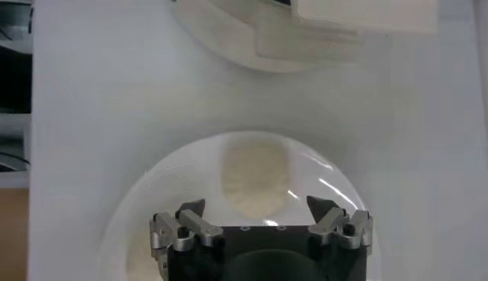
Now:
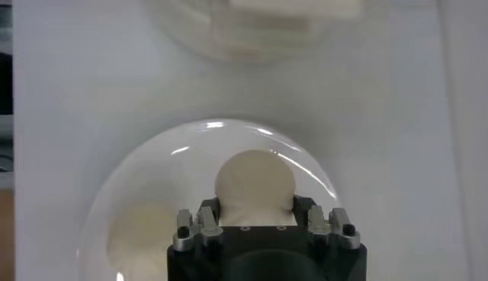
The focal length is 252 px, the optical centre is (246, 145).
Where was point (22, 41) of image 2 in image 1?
[43, 41]
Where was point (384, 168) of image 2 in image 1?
[410, 185]
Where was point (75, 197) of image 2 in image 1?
[92, 207]
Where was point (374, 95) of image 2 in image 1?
[401, 109]
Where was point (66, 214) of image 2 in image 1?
[82, 224]
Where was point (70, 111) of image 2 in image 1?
[90, 115]
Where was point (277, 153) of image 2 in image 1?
[305, 168]
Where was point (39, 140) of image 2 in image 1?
[56, 145]
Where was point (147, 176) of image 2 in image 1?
[169, 187]
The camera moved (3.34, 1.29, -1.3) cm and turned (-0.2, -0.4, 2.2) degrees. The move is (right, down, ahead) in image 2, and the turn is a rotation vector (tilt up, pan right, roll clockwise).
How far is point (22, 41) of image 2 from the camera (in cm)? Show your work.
Match in image 1: (43, 41)
Lens distortion: small
Without the rotation = (43, 41) rotated by (0.2, 0.4, -2.2) degrees = (42, 48)
Shift in x = 42 - 22 = 20 px
Pixels from centre = 42 - 246 = -204 px
Depth = (focal length * move right - pixels from centre * move ahead) / shift = (252 * 3.34 - (-204) * (-1.3)) / 20 = (841.68 - 265.2) / 20 = 576.48 / 20 = 28.8 cm
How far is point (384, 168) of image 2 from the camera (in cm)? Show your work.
Match in image 1: (410, 185)
Lens distortion: small
Without the rotation = (410, 185) rotated by (0.2, 0.4, -2.2) degrees = (414, 178)
Shift in x = 414 - 384 = 30 px
Pixels from centre = 414 - 246 = 168 px
Depth = (focal length * move right - pixels from centre * move ahead) / shift = (252 * 3.34 - 168 * (-1.3)) / 30 = (841.68 - (-218.4)) / 30 = 1060.08 / 30 = 35.3 cm
